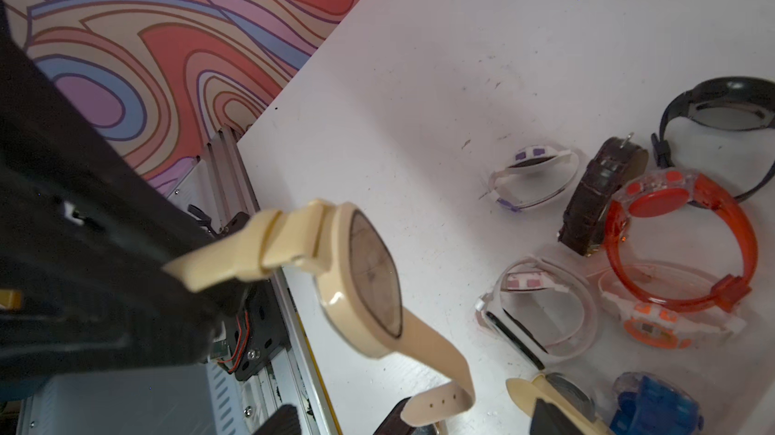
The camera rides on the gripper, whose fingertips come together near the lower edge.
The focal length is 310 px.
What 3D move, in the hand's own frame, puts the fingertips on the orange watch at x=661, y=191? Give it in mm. Right 135 mm; up 34 mm; forward 108 mm
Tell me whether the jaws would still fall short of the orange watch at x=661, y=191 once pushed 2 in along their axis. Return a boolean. True
